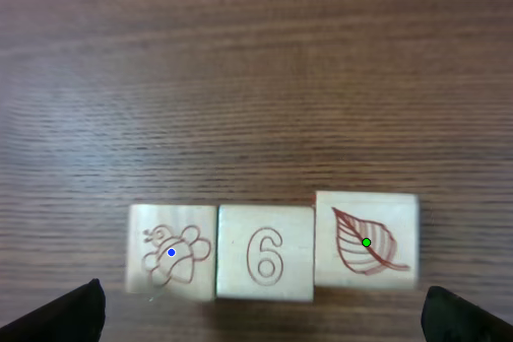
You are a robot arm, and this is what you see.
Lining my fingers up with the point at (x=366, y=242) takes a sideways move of 3.1 centimeters to the right.
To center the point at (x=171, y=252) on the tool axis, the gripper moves 3.0 centimeters to the left and 0.6 centimeters up.
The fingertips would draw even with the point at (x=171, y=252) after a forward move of 1.5 centimeters.
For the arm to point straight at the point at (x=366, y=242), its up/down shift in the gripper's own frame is 1.3 centimeters up.
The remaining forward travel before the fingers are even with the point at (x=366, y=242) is 1.1 centimeters.
